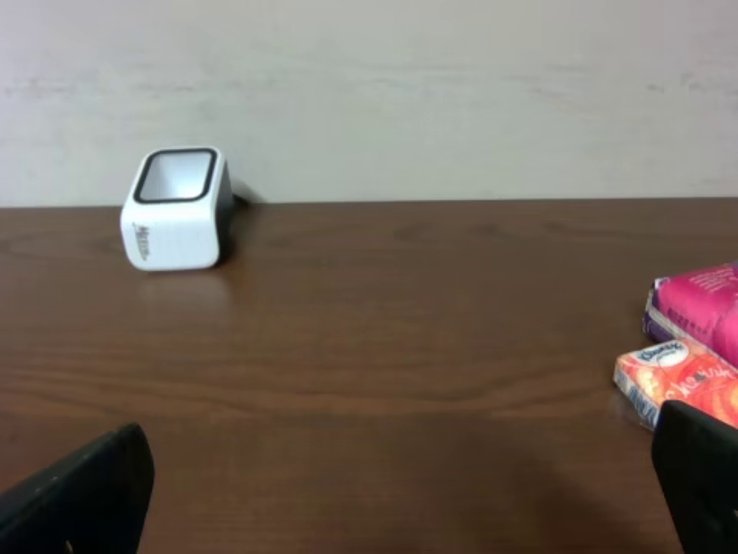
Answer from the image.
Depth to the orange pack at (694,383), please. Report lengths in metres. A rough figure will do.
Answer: 0.29
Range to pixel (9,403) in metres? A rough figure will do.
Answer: 0.35
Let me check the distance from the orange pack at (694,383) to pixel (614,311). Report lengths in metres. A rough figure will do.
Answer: 0.12
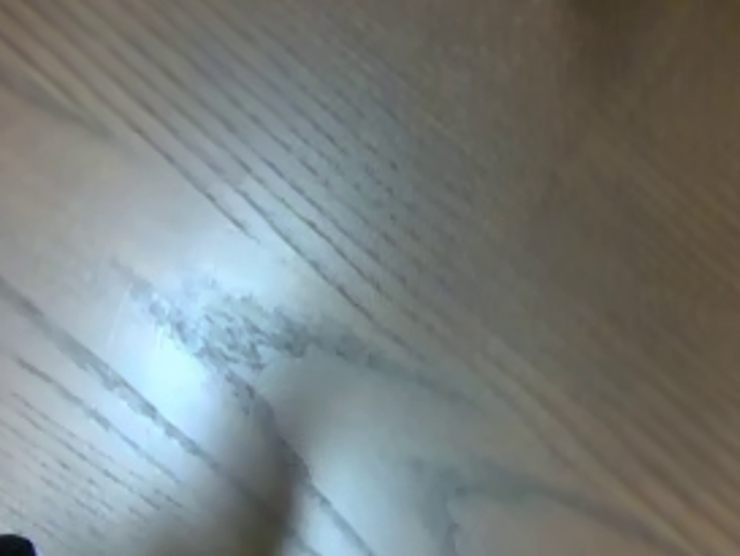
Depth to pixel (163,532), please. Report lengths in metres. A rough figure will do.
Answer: 0.33
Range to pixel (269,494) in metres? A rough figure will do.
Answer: 0.32
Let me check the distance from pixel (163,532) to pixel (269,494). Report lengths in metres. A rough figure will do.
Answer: 0.04
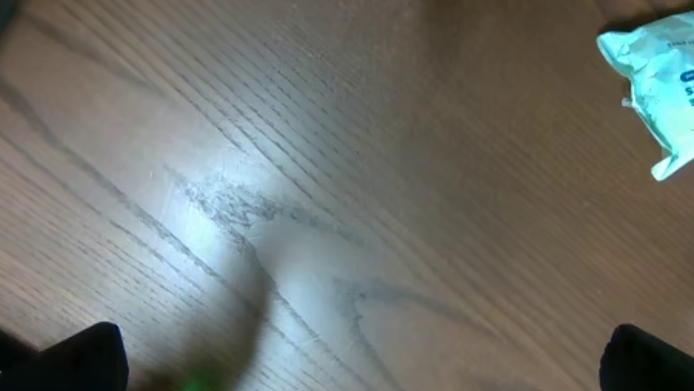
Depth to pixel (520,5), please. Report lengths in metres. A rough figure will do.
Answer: 0.26
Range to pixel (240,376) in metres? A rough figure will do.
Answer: 0.34
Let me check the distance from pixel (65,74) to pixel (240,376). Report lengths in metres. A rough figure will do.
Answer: 0.22
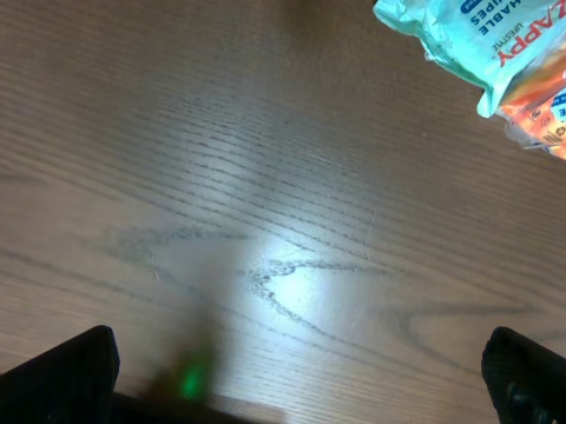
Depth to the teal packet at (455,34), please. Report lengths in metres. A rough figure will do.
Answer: 0.17
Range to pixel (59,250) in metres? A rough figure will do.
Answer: 0.28
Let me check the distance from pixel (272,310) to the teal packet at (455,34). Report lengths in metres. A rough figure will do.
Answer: 0.22
